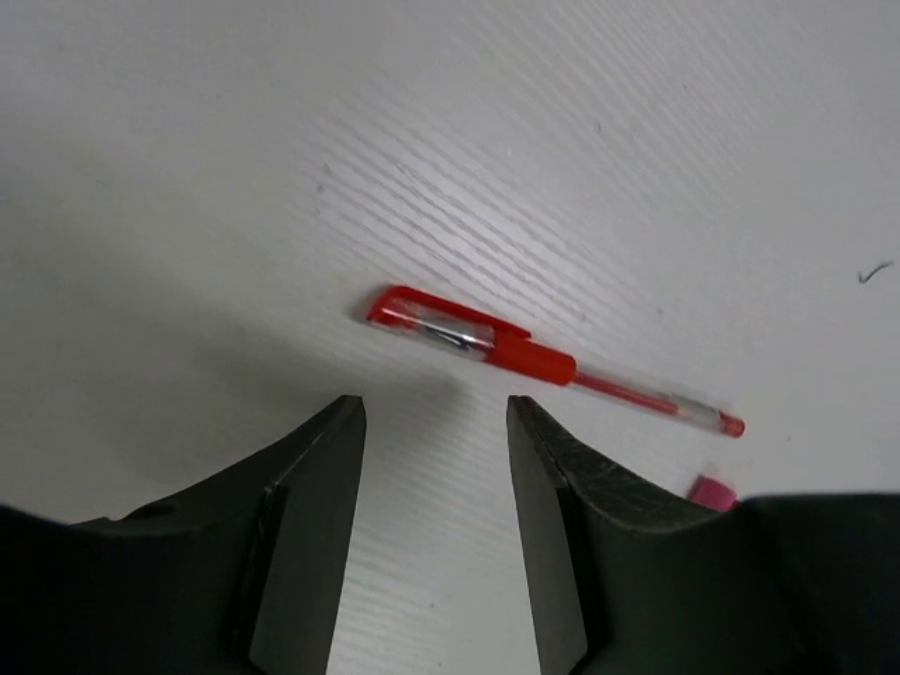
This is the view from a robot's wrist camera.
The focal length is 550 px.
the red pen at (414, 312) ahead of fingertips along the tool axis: 1.9 cm
